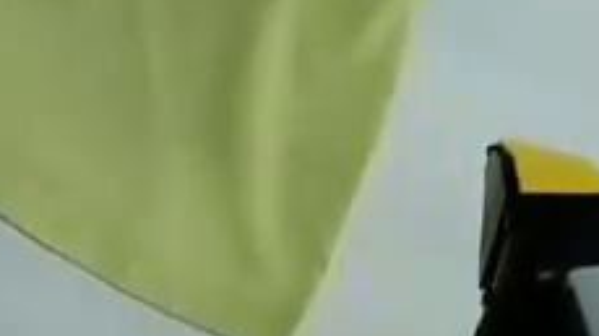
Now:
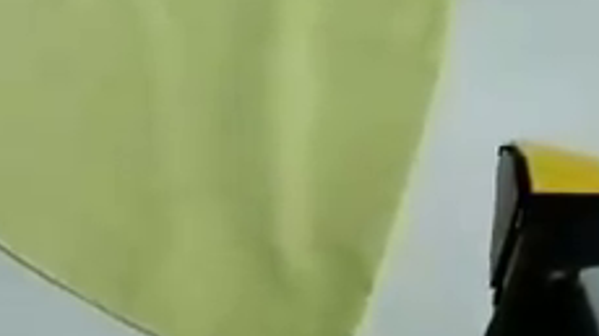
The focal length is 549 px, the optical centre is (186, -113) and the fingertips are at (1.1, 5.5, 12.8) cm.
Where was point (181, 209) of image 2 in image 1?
[163, 188]
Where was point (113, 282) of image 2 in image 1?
[100, 250]
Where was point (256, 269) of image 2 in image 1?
[228, 245]
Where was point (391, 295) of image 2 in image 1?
[345, 273]
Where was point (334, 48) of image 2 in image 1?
[306, 50]
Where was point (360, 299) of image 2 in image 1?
[316, 274]
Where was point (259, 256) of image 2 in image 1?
[231, 234]
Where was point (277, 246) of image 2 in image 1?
[247, 225]
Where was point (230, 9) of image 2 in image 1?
[215, 14]
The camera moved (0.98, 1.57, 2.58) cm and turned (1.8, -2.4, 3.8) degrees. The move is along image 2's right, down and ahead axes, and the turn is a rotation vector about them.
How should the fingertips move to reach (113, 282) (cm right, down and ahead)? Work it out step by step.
In image 1: (100, 250)
Lens distortion: too large to triangulate
Depth ≈ 15.5 cm
Right of the camera ≈ -2.6 cm
Down from the camera ≈ 13.8 cm
Offset = (right, down, depth) - fingertips = (-2.6, 13.8, 15.5) - (1.1, 5.5, 12.8) = (-3.7, 8.3, 2.7) cm
Would the fingertips close on that exact spot? no
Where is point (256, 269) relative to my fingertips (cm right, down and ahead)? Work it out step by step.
In image 1: (228, 245)
Lens distortion: significant, but it mostly cancels in the depth
With the camera's turn undone = (228, 245) rotated by (-1.8, 2.4, -3.8) degrees = (277, 268)
Disparity in x = 277 - 256 = 21 px
Pixels from centre = 277 - 186 = 91 px
Depth = (focal length * move right - pixels from centre * move ahead) / disparity = (549 * 0.98 - 91 * 2.58) / 21 = (538.02 - 234.78) / 21 = 303.24 / 21 = 14.4 cm
Right of the camera ≈ 2.2 cm
Down from the camera ≈ 12.2 cm
Offset = (right, down, depth) - fingertips = (2.2, 12.2, 14.4) - (1.1, 5.5, 12.8) = (1.1, 6.7, 1.6) cm
Would the fingertips close on that exact spot? no
